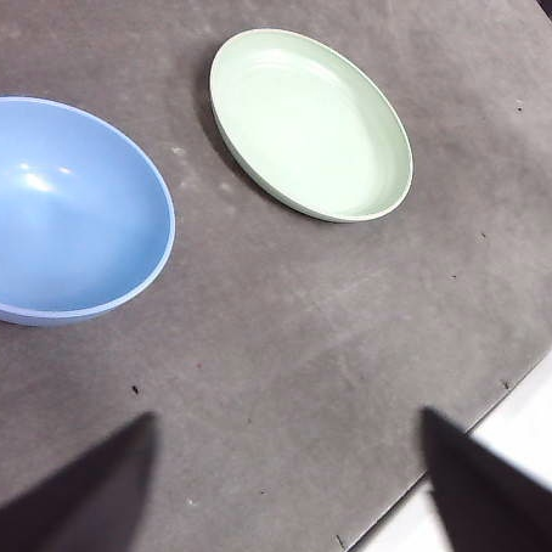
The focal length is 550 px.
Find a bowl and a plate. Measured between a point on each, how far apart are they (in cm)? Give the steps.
Bowl: pixel (34, 209), depth ≈ 33.2 cm
Plate: pixel (309, 122), depth ≈ 50.1 cm
Offset in the image plane ≈ 20.0 cm
Depth offset = 50.1 - 33.2 = 16.9 cm
Distance = √(offset in the image plane² + depth offset²) = √(20.0² + 16.9²) = 26.2 cm
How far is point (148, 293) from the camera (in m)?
0.358
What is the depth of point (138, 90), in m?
0.426
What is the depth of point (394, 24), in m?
0.660
